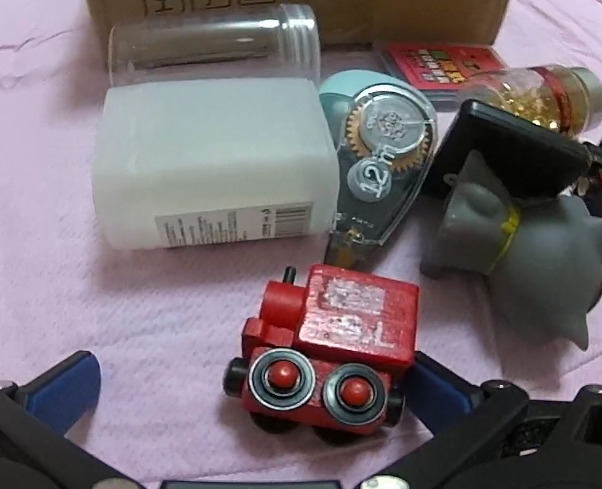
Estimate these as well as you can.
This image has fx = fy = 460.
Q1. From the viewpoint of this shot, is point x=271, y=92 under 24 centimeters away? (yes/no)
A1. yes

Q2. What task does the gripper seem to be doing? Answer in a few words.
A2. Picking up a red toy train

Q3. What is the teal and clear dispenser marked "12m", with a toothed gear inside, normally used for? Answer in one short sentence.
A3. It is normally used to lay a strip of tape, such as correction tape, onto paper.

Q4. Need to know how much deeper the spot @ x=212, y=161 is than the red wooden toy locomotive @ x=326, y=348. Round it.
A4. around 2 centimeters

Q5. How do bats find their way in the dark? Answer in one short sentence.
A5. Many bats use echolocation, making sounds and listening for the echoes.

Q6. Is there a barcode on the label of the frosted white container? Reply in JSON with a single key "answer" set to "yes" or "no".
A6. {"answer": "yes"}

